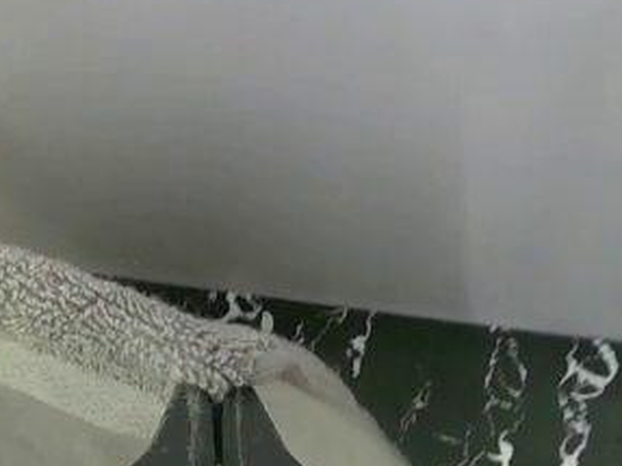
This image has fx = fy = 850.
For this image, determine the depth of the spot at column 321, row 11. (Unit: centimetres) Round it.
31 cm

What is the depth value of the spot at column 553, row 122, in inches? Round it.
13 in

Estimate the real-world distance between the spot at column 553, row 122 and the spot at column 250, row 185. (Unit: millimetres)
162 mm

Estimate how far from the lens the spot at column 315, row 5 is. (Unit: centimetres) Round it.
31 cm

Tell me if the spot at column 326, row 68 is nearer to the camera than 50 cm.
yes

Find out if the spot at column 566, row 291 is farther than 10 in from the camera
yes

